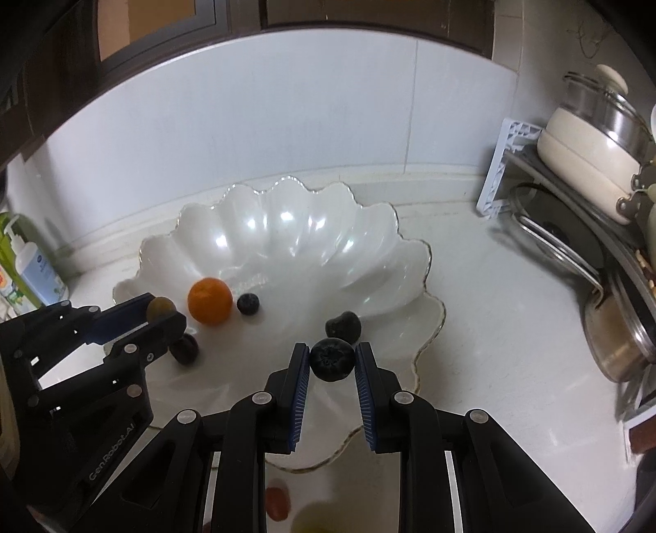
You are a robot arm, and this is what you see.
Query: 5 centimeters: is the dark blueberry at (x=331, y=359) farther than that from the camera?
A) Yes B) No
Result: A
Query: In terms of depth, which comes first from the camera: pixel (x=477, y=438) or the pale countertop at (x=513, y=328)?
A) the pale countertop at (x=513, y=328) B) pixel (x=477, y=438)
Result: B
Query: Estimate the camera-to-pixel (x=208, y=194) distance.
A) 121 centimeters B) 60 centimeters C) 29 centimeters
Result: C
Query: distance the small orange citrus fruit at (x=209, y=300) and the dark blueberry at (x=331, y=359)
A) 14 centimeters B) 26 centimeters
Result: A
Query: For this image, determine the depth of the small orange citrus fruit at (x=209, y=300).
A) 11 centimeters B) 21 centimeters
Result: B
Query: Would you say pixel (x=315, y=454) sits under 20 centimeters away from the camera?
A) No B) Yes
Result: B
